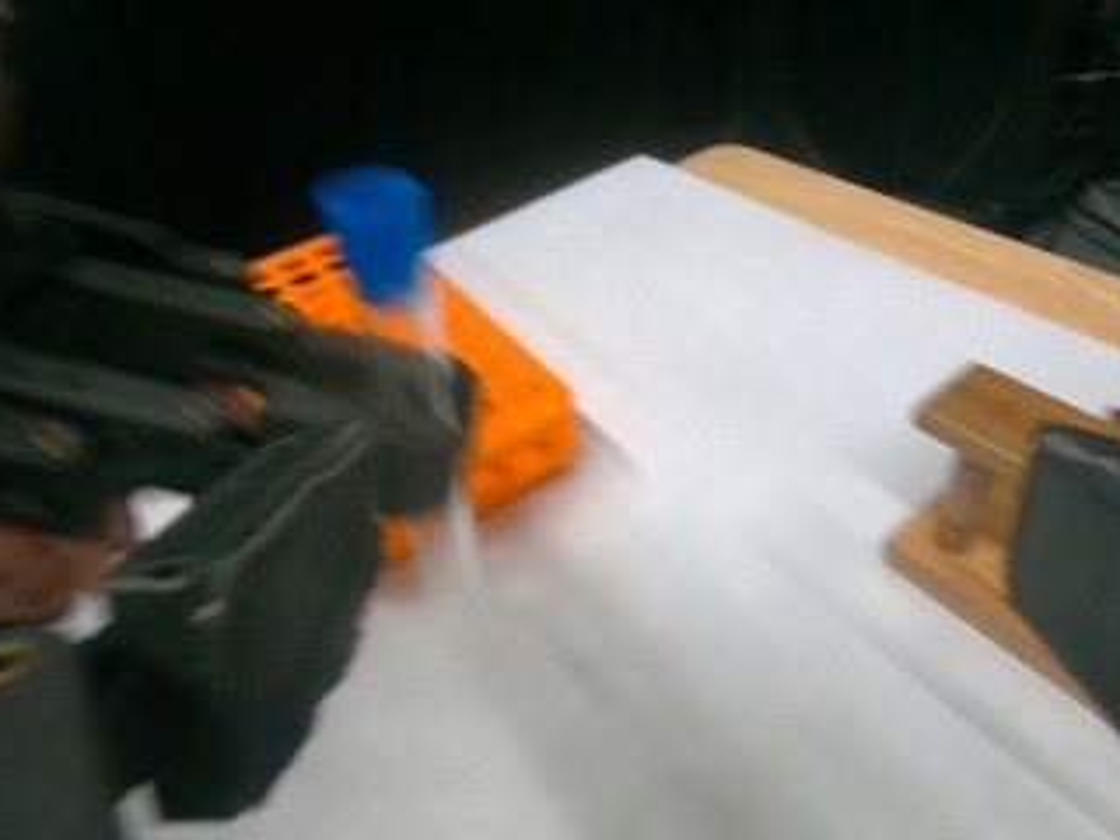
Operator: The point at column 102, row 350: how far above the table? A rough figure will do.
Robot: 7 inches
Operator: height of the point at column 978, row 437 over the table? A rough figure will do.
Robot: 3 inches
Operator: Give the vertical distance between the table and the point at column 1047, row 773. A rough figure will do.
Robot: 0 inches
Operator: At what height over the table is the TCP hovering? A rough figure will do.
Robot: 7 inches
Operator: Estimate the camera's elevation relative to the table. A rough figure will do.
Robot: 10 inches
